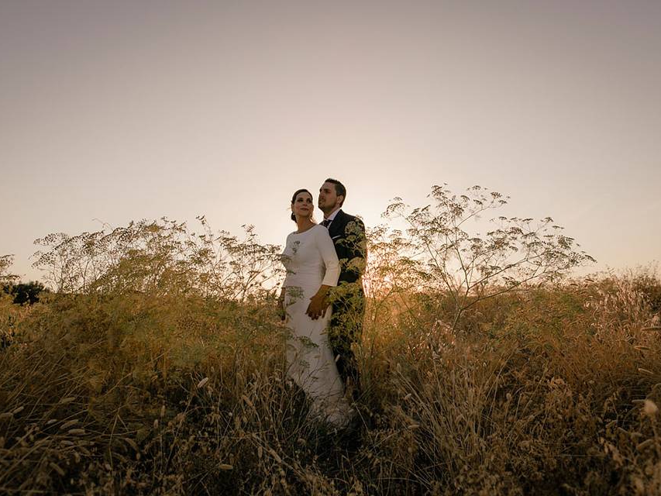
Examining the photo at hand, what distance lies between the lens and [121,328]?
3.16m

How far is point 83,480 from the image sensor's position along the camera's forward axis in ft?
7.72

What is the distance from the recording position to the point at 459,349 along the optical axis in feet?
12.6

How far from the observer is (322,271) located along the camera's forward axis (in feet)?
15.7

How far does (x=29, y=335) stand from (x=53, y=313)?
0.80ft

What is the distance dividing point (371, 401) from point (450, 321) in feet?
5.14

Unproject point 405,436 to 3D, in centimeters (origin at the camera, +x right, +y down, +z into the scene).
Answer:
(55, 138, 312)

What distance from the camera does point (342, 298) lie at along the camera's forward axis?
464 centimetres

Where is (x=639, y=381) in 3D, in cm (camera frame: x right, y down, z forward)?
(260, 113, 359)

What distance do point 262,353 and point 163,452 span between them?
1176 mm

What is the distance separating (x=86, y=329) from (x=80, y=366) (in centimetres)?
29

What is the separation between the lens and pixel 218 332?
14.3 ft

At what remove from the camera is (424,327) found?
449cm

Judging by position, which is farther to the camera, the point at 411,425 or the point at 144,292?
the point at 144,292

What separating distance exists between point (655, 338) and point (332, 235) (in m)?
3.60

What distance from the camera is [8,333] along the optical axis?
10.3 feet

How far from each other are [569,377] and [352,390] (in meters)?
2.07

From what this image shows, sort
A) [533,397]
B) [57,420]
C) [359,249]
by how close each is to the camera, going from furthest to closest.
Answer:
[359,249], [533,397], [57,420]

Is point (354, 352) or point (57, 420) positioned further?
point (354, 352)

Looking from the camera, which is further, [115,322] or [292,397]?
[292,397]

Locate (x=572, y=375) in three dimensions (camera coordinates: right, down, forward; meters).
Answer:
(2.30, 1.22, 4.07)

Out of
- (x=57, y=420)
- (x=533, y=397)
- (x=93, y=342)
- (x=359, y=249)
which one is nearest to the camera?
(x=57, y=420)

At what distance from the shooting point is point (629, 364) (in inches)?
157
